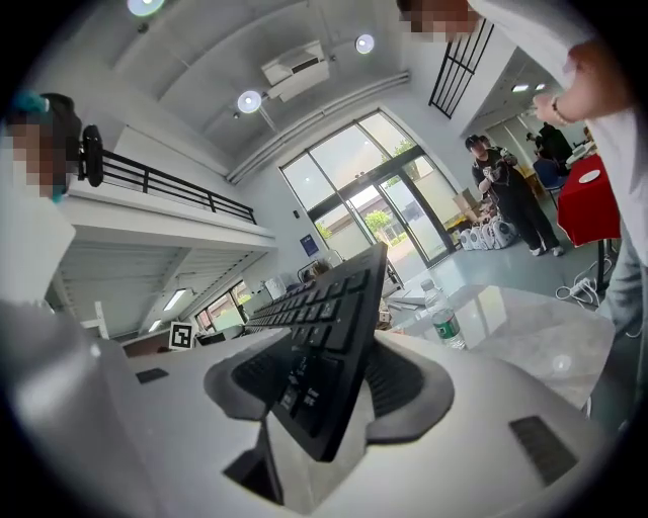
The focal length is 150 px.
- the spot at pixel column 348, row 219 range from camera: 3.47 m
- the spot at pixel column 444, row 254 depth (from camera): 2.93 m
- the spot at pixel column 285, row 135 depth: 3.24 m
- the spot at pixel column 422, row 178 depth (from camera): 3.10 m
